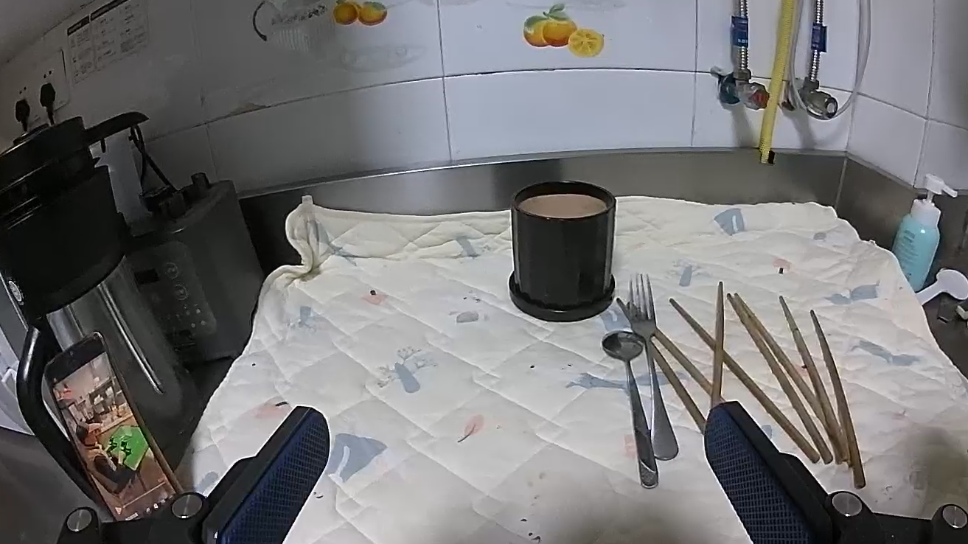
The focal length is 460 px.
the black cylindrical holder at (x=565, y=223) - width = 9.7 cm.
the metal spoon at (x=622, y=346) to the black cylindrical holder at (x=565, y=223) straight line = 12.6 cm.
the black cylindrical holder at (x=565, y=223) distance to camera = 40.4 cm.
